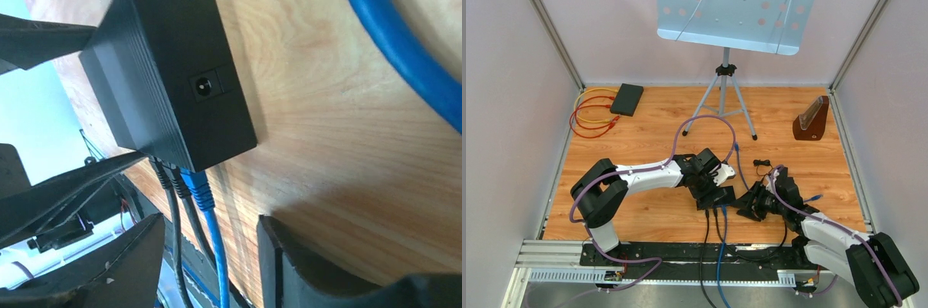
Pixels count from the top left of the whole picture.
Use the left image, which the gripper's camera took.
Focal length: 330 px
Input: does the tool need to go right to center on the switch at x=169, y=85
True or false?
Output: false
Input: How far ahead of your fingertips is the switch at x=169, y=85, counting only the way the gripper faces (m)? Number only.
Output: 0.012
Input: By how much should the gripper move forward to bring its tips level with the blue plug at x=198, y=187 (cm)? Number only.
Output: 2.2
